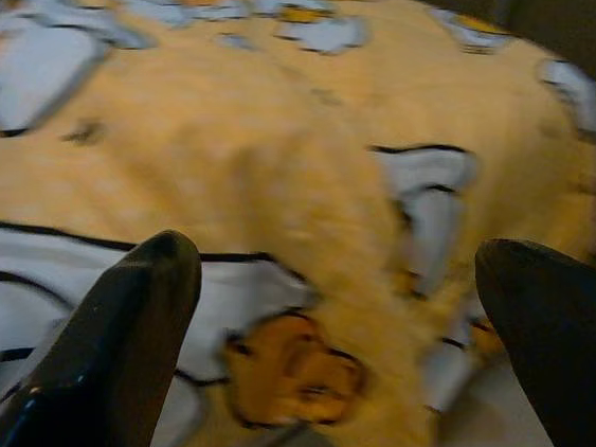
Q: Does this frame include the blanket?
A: yes
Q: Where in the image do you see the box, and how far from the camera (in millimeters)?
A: The camera can't see the box from here.
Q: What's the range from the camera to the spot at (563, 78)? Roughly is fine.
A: The spot at (563, 78) sits about 483 millimetres away.
